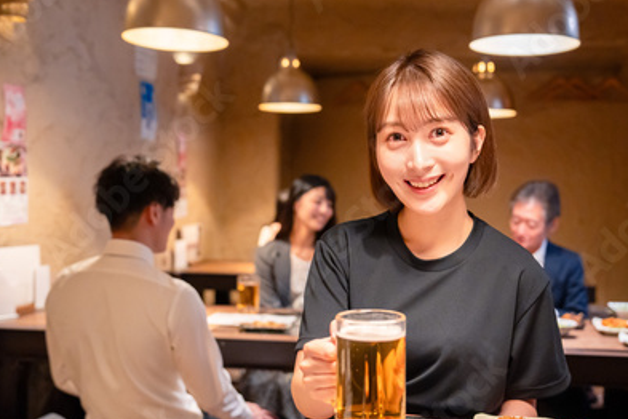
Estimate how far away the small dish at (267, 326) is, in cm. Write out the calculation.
Opposite edges: (239, 326), (289, 327)
True size ≈ 20.4 cm
Size in the image = √((289 - 239)² + (327 - 326)²) = 50 px
Focal length ≈ 730 px
Distance = focal length × true size / size in the image = 730 × 20.4 / 50 = 297.8 cm
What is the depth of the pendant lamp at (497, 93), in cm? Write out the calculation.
Opposite edges: (482, 59), (505, 118)
True size ≈ 38.6 cm
Size in the image = √((505 - 482)² + (118 - 59)²) = 63 px
Distance = focal length × true size / size in the image = 730 × 38.6 / 63 = 447.3 cm
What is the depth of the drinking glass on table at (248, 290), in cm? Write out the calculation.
Opposite edges: (248, 274), (247, 310)
True size ≈ 16.8 cm
Size in the image = √((248 - 247)² + (310 - 274)²) = 36 px
Distance = focal length × true size / size in the image = 730 × 16.8 / 36 = 340.7 cm
